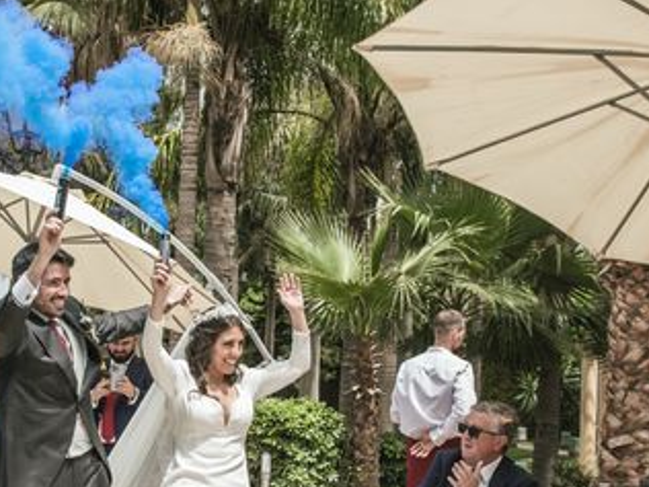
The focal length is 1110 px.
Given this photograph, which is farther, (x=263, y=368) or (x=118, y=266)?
(x=118, y=266)

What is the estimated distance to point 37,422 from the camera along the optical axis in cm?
476

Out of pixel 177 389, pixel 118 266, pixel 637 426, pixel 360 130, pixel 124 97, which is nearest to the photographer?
pixel 177 389

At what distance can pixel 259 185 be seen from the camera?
30344mm

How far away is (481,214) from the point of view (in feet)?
36.5

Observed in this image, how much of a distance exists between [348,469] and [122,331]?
5.59 meters

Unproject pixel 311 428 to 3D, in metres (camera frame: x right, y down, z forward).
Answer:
(-0.13, 1.79, 10.67)

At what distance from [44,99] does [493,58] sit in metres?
9.98

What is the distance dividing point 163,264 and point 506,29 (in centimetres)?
173

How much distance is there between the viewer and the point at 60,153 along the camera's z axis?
43.9 feet

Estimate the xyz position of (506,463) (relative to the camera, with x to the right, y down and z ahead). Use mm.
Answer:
(858, 1040, 5262)

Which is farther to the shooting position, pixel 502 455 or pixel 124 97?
pixel 124 97

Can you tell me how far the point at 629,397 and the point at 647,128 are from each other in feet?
14.5

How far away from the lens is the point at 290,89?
643 inches

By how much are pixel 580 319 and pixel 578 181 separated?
23.8ft

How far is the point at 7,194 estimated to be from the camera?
668 cm

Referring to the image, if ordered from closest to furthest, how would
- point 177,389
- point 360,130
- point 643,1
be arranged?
1. point 643,1
2. point 177,389
3. point 360,130

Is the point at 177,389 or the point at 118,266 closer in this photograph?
the point at 177,389

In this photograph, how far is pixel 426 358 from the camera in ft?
26.7

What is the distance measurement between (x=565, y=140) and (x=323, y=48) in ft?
30.8

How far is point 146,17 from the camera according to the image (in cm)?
1514

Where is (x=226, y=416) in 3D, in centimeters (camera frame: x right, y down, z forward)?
(-44, 77, 491)

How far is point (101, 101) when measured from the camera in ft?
45.7
